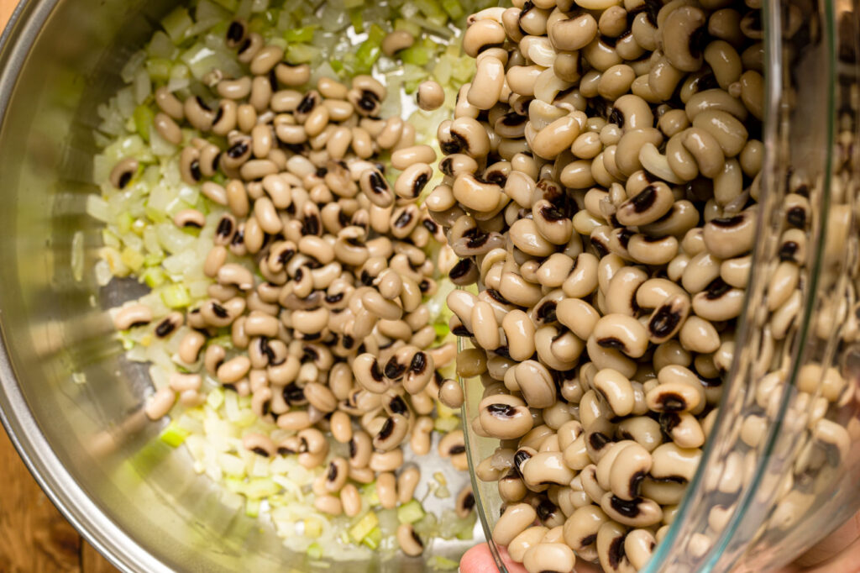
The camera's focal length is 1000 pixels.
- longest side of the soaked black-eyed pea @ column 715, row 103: 0.5 inches
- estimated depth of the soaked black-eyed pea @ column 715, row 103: 8.1 inches
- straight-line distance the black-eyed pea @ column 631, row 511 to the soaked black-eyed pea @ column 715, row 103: 3.3 inches
